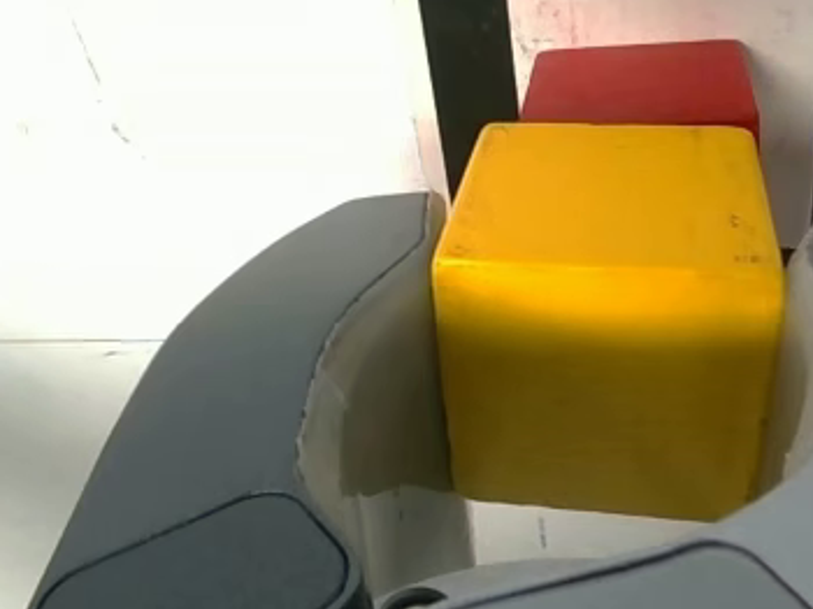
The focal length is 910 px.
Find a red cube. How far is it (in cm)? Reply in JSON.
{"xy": [642, 82], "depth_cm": 16.3}
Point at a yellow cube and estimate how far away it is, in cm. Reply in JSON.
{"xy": [607, 317], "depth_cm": 10.1}
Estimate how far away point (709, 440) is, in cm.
10.7
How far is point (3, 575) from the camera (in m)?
0.324
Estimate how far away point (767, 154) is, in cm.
19.2
